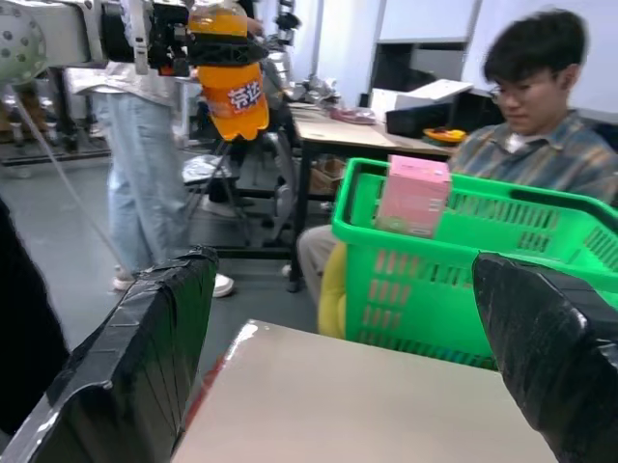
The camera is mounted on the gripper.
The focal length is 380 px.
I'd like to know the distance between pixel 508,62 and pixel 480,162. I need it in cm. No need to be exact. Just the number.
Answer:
28
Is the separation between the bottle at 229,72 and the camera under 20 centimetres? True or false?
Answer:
false
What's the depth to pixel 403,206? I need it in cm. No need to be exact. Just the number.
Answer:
47
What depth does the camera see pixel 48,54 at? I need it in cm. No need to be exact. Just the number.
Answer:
30
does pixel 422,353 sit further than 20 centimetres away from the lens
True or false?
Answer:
true
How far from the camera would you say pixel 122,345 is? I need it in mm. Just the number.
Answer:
60
